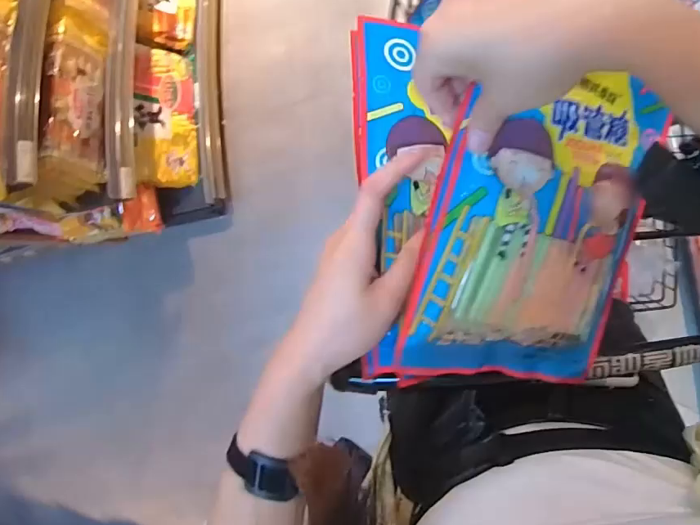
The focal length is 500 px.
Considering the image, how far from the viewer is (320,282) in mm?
330

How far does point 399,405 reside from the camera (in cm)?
62.7

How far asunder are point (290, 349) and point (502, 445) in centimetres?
18.6

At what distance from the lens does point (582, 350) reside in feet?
1.180

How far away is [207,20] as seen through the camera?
1.386 meters

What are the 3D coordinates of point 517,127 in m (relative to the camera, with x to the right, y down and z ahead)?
(0.101, -0.082, 0.286)

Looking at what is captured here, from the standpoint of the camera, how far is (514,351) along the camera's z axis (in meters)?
0.344

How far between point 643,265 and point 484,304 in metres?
0.547

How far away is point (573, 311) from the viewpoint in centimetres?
33.7

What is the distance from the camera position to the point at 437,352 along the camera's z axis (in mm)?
331

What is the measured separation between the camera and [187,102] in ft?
4.448

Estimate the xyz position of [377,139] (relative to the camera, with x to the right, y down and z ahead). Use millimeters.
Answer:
(18, -85, 343)

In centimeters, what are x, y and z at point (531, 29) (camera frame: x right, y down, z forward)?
(7.3, -9.9, 18.6)

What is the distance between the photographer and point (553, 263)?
31.7 cm
